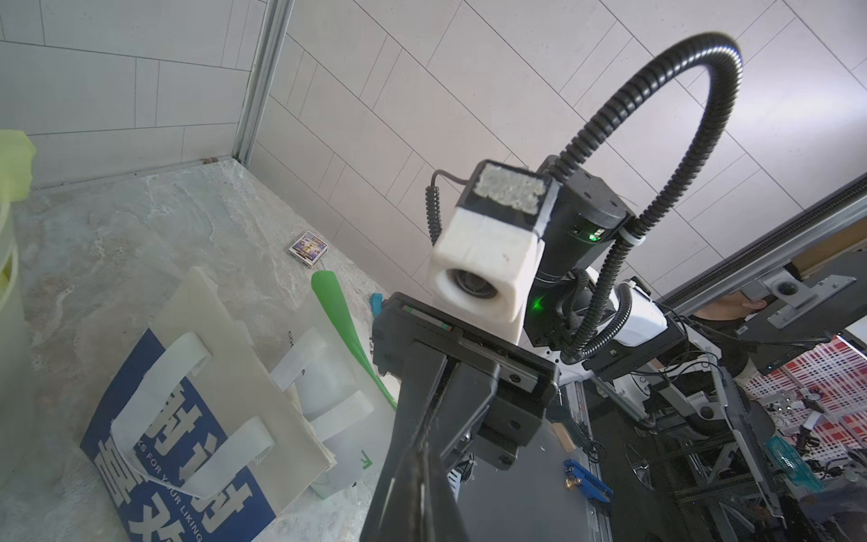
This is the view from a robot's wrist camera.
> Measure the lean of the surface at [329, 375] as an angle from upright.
7 deg.
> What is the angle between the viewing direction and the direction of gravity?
59 deg.
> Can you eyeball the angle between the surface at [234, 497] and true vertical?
20 deg.
